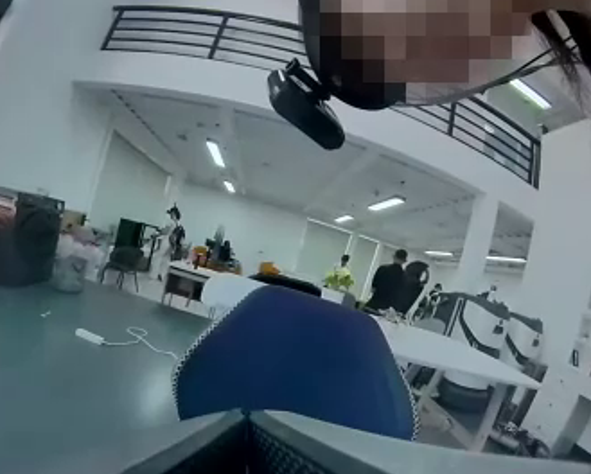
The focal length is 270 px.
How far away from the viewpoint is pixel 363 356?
0.431 metres

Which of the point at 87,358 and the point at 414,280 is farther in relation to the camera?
the point at 414,280

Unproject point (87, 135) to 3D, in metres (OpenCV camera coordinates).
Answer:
(-2.794, -1.545, 3.045)

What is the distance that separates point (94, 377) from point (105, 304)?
126.7 centimetres

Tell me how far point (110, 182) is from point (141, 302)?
2710 mm

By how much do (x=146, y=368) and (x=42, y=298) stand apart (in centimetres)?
125.9

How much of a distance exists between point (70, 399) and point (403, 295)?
2.218 m

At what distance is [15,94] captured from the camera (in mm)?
1704

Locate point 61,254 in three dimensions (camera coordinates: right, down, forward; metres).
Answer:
(-2.356, 0.095, 2.137)

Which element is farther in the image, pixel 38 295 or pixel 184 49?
pixel 184 49

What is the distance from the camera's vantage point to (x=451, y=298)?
252.8 cm

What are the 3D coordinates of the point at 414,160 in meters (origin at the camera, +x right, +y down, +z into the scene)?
(1.324, -0.861, 3.016)

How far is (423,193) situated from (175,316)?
4.045 meters

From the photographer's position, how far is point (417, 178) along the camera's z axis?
3.945m

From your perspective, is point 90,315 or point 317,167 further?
point 317,167

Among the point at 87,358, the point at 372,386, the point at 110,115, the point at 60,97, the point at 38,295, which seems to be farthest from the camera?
the point at 110,115

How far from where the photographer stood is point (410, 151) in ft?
9.681

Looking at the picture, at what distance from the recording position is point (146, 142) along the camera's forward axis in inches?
184.27

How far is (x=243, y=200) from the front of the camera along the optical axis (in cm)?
708.3

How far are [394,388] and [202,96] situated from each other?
309.8 centimetres

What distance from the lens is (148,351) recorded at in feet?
4.948

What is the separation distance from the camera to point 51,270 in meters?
1.963

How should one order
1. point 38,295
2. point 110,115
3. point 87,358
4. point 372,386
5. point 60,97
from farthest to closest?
point 110,115 > point 60,97 > point 38,295 > point 87,358 > point 372,386
